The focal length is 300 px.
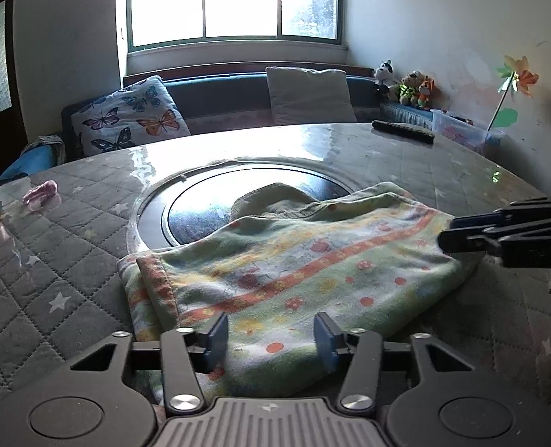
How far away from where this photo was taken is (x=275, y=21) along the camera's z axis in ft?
7.635

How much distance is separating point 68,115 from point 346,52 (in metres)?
2.535

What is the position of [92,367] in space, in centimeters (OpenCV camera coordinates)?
(-5.7, 4.3, 6.9)

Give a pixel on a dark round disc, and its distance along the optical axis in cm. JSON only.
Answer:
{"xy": [206, 210], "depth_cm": 33.8}

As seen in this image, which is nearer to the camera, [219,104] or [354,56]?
[219,104]

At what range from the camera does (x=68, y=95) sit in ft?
4.773

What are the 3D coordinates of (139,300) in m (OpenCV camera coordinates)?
(-0.097, 0.053, 0.189)

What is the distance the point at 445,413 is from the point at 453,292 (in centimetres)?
21.0

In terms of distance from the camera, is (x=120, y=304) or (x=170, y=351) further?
(x=120, y=304)

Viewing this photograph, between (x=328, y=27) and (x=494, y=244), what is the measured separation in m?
3.134

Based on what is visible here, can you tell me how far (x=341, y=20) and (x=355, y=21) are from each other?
0.736ft

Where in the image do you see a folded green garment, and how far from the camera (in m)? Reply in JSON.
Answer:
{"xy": [289, 270], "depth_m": 0.213}

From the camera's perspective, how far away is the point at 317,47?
2.467 metres

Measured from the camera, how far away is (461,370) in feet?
0.214

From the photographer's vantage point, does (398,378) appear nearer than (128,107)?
Yes

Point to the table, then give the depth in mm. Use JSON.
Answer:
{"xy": [52, 270], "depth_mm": 235}

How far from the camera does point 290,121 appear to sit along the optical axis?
1841 mm

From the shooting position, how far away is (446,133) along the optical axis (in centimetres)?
147.1

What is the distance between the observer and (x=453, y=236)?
202mm

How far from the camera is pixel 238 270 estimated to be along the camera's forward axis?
0.701ft
